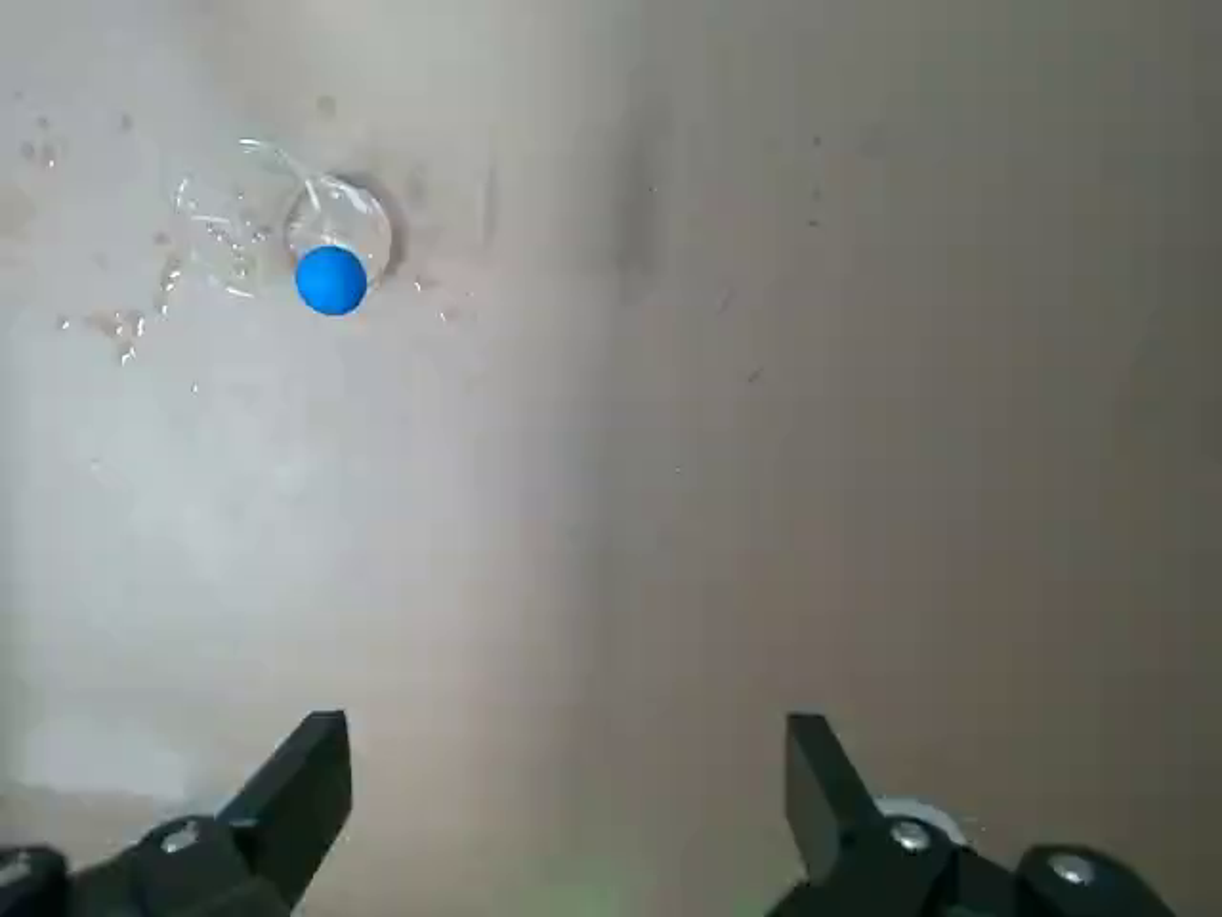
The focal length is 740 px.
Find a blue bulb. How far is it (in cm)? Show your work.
Position in the image: (333, 281)
Edges: (296, 280), (365, 280)
Span in the image = 365 - 296 = 69 px
Real span ~ 3.3 cm
Distance = focal length * real span / span in the image = 740 * 3.3 / 69 = 35.4 cm
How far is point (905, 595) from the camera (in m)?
0.572
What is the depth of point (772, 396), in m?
0.553
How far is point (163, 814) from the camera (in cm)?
66.9
